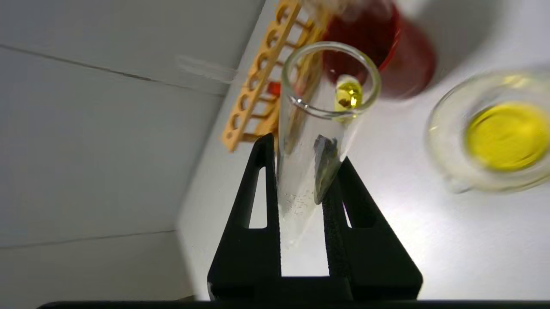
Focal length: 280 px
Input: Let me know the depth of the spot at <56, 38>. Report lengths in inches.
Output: Close to 16.0 in.
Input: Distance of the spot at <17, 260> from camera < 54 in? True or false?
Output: True
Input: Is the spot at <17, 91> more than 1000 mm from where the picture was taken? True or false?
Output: False
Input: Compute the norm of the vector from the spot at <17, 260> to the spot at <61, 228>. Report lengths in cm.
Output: My estimate is 10.4 cm.
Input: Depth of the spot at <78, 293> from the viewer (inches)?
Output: That's 29.2 in.
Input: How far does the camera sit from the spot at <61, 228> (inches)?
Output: It's 23.3 in away.
